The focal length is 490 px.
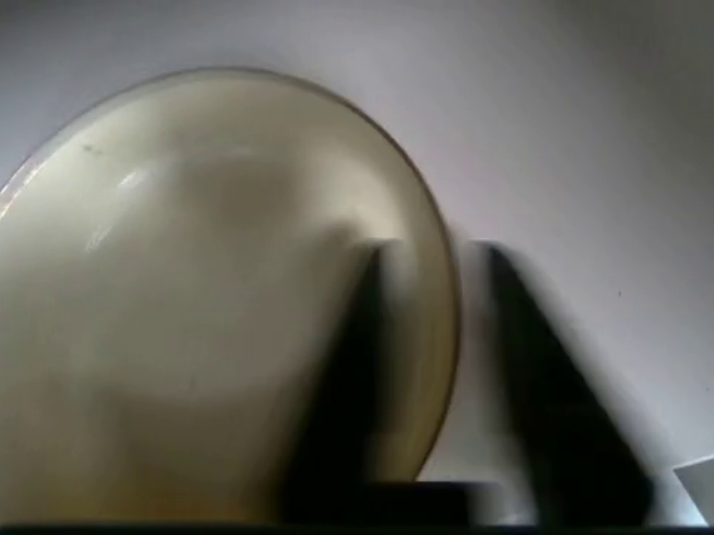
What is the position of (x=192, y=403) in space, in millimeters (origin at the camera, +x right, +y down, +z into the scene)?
(-51, 42, 157)

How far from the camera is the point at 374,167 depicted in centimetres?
15.2

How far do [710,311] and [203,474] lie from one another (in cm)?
16.1

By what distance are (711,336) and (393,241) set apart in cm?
9.9

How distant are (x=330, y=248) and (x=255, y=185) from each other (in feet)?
0.110

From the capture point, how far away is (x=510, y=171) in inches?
6.30

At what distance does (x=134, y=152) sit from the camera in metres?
0.168

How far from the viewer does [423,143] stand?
16.8 centimetres

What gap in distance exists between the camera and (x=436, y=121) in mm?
168

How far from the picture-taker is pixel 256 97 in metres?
0.159

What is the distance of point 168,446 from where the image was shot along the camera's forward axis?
0.514ft

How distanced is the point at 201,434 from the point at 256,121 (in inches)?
3.93

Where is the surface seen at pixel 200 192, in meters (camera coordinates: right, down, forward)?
(-0.051, -0.025, 0.165)

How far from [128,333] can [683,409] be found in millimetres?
172

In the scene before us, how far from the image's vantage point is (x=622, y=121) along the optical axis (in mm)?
155

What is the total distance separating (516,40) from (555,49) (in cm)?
1.4

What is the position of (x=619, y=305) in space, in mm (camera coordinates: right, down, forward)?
(81, 12, 144)

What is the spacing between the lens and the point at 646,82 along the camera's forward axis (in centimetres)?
15.5
